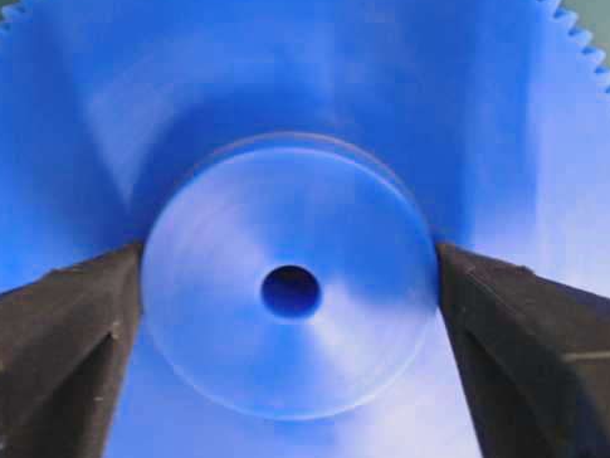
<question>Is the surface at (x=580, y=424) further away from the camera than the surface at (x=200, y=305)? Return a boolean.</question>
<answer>false</answer>
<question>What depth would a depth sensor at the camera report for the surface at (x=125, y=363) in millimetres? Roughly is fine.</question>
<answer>roughly 147 mm</answer>
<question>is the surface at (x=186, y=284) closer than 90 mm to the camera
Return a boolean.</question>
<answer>false</answer>
